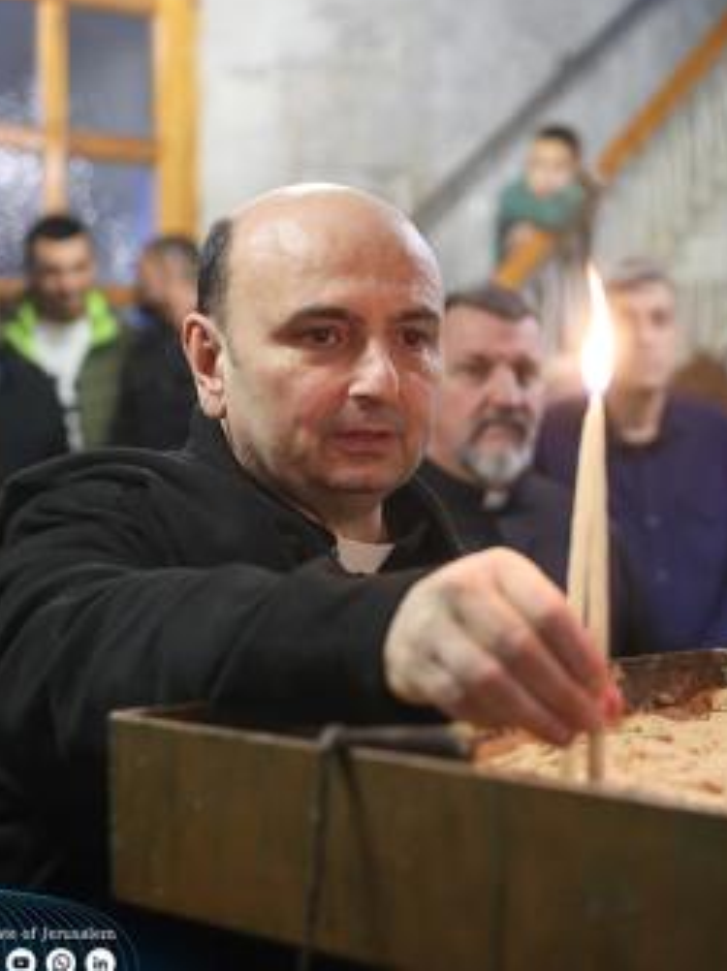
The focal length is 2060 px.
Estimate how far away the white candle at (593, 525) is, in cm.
140.9
